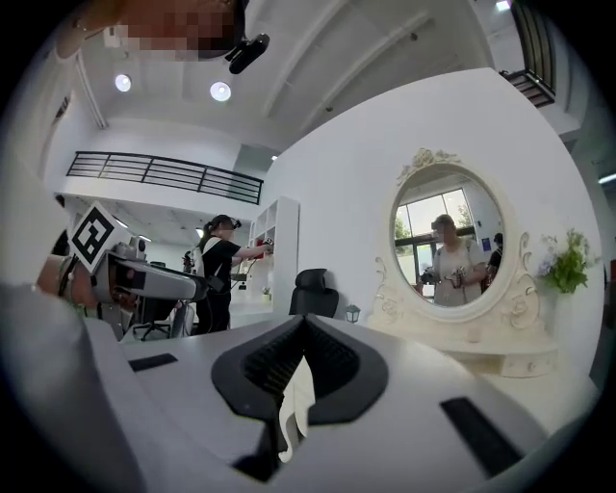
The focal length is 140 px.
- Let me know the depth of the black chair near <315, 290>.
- 98.0 cm
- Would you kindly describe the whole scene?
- This is a wide-angle view of a bright indoor space with white walls, a high ceiling and an upper level with a black railing. Black gripper jaws are in the foreground, with an ornate cream vanity mirror and a leafy plant on the right. On the left, a person in dark clothing reaches toward white shelves near a black chair.
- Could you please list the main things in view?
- Black gripper jaws, ornate mirror, chairs, shelves, plant, railing, people
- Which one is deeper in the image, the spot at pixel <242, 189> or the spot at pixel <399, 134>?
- the spot at pixel <242, 189>
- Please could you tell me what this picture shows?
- It shows a fisheye view past a black gripper into a white room with an ornate mirror, shelves and people at work.
